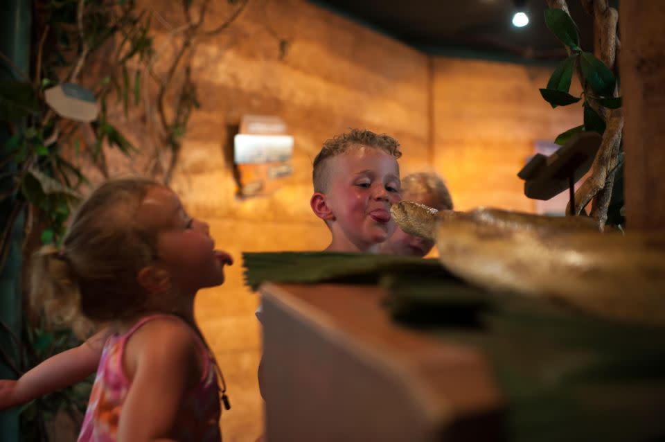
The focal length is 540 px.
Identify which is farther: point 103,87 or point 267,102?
point 267,102

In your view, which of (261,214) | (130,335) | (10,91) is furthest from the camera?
(261,214)

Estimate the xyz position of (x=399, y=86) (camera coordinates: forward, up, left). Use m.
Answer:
(4.08, 1.01, -0.50)

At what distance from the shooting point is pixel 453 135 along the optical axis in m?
4.45

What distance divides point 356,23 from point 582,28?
171 cm

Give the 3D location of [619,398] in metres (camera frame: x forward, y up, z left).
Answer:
(0.24, -0.08, -0.13)

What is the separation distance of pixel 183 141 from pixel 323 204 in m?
1.31

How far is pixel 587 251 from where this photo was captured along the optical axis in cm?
36

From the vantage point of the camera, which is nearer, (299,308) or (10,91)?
(299,308)

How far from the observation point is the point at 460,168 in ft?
14.6

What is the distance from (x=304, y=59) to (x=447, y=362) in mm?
3241

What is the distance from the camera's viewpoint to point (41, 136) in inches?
76.8

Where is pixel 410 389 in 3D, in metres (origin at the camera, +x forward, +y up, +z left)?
(0.23, -0.07, -0.03)

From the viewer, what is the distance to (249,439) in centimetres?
292

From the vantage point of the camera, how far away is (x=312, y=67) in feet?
11.0

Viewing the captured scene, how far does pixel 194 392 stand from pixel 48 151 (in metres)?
1.45

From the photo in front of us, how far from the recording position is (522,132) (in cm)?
454

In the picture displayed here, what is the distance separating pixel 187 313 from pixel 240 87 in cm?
216

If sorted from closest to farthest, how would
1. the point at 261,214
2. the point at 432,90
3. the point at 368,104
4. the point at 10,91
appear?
the point at 10,91 → the point at 261,214 → the point at 368,104 → the point at 432,90

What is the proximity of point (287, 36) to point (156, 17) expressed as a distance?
0.87 m

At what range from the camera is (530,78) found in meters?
4.62

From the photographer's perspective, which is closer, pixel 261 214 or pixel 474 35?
pixel 261 214

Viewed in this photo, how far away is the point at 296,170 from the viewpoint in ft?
10.6
